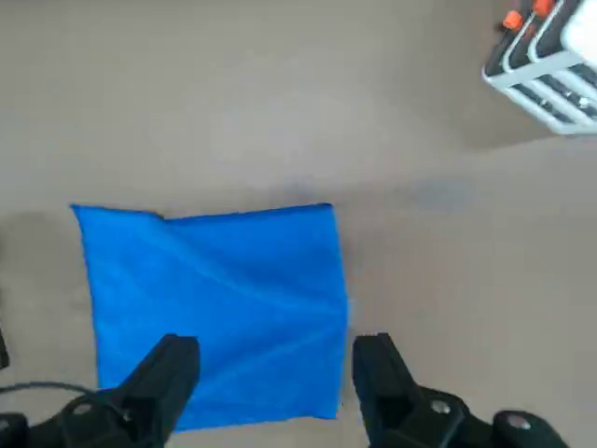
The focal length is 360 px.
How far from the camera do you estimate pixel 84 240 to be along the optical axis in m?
0.52

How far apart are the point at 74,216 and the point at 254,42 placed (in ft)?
1.17

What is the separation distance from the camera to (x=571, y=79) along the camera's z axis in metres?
0.41

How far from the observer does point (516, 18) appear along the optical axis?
467 mm

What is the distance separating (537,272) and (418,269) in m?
0.19

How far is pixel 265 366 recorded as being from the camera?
0.57m

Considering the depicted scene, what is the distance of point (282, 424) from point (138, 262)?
1.142ft

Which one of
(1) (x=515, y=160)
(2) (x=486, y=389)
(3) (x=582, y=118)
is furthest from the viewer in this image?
(2) (x=486, y=389)

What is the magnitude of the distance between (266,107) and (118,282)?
337 millimetres

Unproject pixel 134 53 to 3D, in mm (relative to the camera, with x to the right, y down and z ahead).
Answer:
(-226, -236, 485)

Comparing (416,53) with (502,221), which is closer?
(416,53)

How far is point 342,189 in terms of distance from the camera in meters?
0.53

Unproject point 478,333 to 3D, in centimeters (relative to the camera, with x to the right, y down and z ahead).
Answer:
(28.5, 17.1, 57.9)

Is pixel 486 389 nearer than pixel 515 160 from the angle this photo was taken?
No

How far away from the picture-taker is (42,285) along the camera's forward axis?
1.758ft

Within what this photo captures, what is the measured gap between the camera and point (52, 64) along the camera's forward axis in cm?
48.3

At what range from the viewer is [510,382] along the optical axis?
1.954ft

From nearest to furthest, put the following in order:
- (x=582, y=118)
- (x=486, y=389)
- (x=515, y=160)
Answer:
(x=582, y=118)
(x=515, y=160)
(x=486, y=389)

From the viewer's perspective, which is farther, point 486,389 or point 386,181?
point 486,389

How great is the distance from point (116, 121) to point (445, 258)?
0.52 metres

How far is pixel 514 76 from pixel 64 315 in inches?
28.30

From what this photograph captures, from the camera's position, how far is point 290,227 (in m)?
0.53

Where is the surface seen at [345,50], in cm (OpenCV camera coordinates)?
(6.1, -24.4, 49.5)
